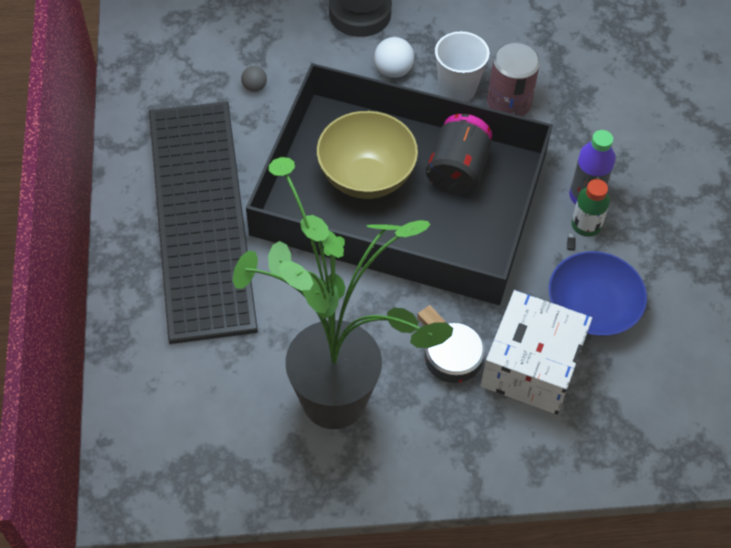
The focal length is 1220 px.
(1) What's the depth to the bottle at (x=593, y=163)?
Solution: 1.83 m
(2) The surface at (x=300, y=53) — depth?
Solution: 2.08 m
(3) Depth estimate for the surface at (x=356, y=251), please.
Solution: 1.83 m
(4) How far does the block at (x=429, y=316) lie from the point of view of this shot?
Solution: 1.80 m
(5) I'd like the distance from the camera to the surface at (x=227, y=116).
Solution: 1.99 m
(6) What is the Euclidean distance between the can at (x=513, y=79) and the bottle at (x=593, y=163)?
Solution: 0.20 m
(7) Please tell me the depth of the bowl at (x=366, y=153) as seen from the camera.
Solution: 1.96 m
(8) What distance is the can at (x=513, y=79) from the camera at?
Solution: 1.93 m
